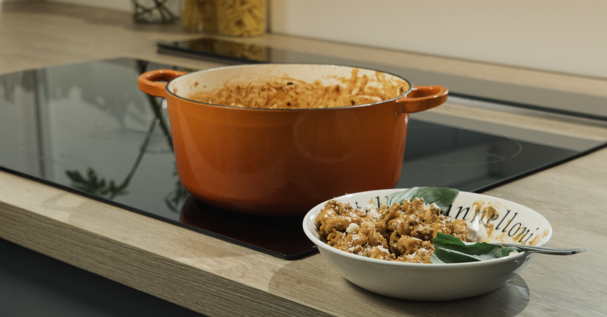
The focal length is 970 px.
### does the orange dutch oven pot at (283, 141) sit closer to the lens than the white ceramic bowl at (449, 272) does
Nope.

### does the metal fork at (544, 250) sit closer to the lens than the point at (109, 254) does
Yep.

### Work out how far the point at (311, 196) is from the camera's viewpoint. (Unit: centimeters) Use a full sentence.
The distance between the lens and the point at (311, 196) is 99.7 cm.

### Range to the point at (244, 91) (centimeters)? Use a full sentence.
Looking through the camera, the point at (244, 91) is about 120.8 cm away.

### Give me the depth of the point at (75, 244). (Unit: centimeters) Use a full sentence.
From the viewpoint of this photo, the point at (75, 244) is 101.3 cm away.

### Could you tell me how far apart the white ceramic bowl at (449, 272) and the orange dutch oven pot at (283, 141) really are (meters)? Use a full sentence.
distance from the white ceramic bowl at (449, 272) to the orange dutch oven pot at (283, 141) is roughly 0.246 m

